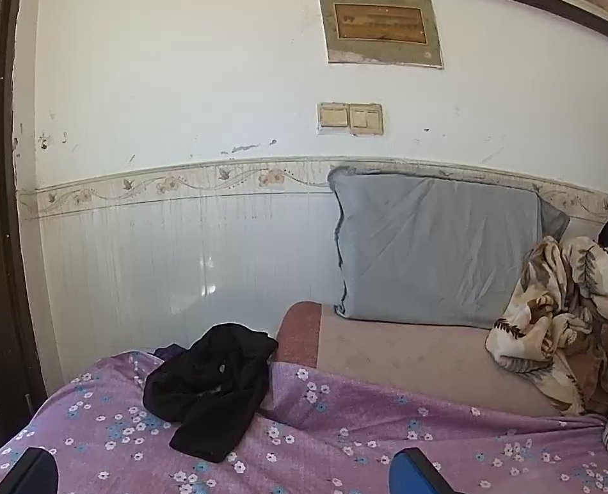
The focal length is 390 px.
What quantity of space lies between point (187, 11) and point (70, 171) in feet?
2.094

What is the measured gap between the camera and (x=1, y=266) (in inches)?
37.66

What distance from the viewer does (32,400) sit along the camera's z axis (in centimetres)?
101.8

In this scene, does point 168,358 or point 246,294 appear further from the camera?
point 246,294

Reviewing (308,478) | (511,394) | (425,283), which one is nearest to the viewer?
(308,478)

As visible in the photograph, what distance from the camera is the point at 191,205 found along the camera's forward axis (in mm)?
1081

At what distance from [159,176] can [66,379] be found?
819mm

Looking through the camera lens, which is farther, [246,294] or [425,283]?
[246,294]

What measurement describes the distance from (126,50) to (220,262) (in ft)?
2.458

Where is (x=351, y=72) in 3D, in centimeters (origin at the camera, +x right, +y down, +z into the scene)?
(15.1, -48.9, 102.0)

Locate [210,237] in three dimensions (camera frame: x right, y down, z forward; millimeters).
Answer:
(-261, -29, 1088)

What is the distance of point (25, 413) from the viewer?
0.981 meters

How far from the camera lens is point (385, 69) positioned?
1.013 m

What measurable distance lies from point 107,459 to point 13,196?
903 mm

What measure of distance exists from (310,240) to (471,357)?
509mm

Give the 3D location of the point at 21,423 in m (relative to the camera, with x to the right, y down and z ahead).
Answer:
(-0.925, 0.552, 0.951)

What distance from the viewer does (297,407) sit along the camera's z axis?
2.560 ft

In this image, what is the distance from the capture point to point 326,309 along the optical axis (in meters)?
0.997

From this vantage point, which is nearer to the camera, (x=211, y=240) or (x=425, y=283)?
(x=425, y=283)

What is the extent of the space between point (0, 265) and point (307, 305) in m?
0.945

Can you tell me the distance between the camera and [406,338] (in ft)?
2.821

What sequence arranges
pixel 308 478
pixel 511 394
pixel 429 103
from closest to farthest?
pixel 308 478
pixel 511 394
pixel 429 103

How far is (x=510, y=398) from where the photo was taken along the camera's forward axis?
2.428 ft
